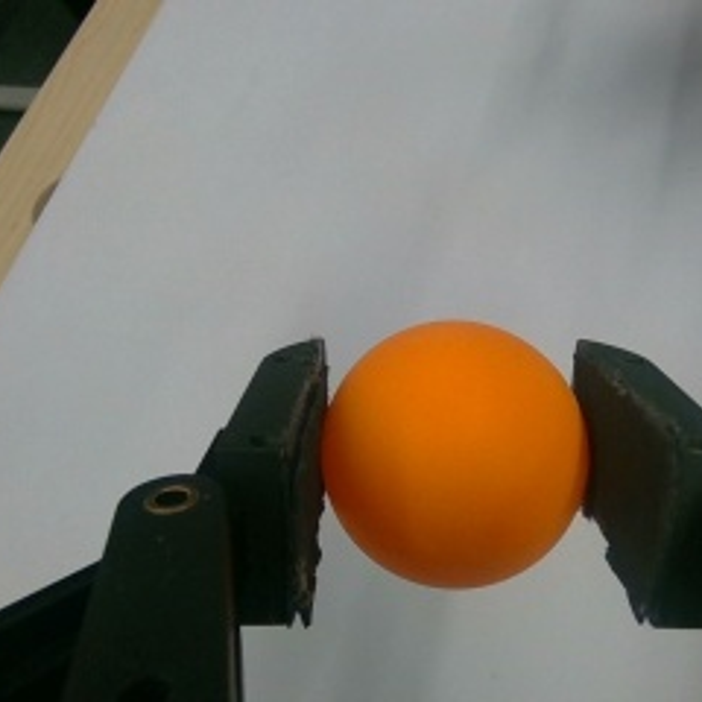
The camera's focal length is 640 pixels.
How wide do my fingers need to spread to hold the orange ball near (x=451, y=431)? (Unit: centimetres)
The orange ball near (x=451, y=431): about 3.3 cm.
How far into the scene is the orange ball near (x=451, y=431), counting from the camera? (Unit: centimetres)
It's about 7.2 cm away.
